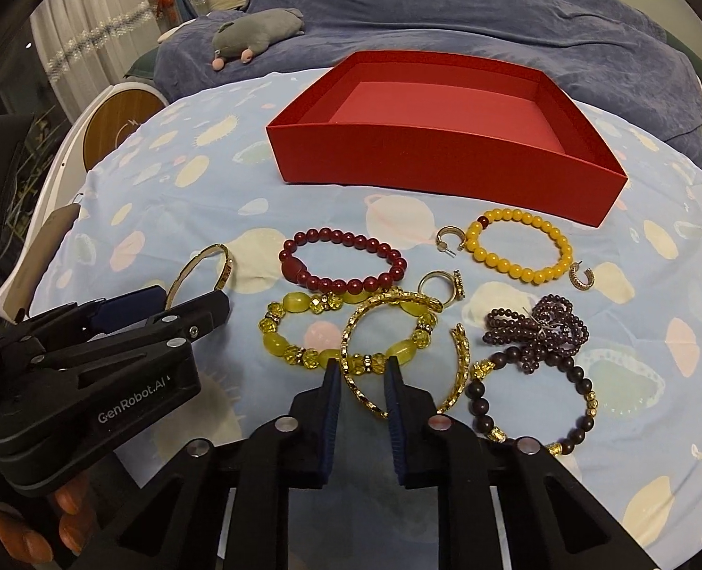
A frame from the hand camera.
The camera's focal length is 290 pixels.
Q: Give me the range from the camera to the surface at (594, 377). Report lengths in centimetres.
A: It's 10.4cm away.
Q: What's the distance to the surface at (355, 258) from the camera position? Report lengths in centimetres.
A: Depth: 16.3cm.
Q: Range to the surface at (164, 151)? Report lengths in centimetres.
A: Depth: 31.3cm.
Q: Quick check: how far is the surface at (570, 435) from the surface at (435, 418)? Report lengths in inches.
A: It comes to 3.3in.
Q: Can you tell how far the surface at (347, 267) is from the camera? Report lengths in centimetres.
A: Its depth is about 16.1cm.
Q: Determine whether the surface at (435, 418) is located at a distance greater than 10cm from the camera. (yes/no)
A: No.
